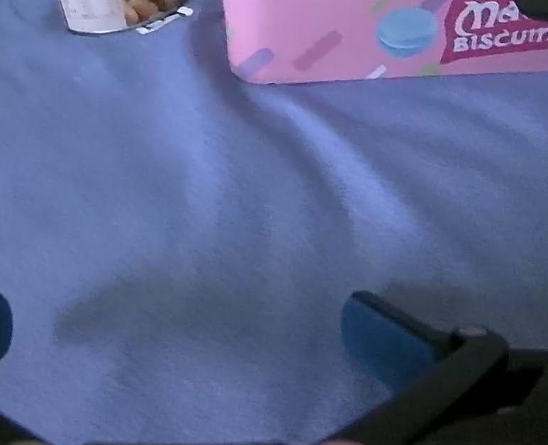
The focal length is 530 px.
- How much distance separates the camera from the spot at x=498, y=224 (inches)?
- About 7.0 inches.
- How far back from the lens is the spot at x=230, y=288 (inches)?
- Looks like 6.5 inches.
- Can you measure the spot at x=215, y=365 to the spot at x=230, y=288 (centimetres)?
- 2.7 centimetres
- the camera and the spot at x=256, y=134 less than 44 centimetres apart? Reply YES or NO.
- YES
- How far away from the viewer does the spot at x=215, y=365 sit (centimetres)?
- Roughly 14.6 centimetres from the viewpoint.
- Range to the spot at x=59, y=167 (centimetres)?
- Around 20.6 centimetres.
